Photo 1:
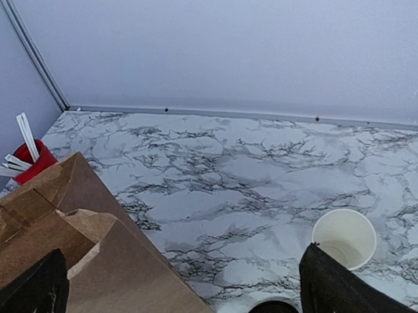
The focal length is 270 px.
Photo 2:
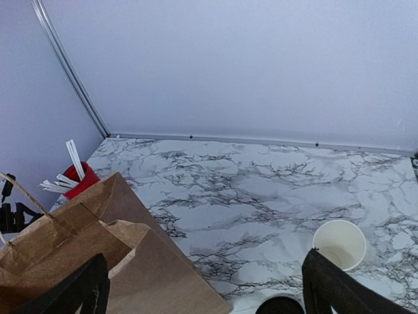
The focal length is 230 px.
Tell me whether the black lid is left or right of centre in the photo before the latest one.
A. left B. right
B.
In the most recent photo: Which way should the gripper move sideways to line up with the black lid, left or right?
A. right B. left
A.
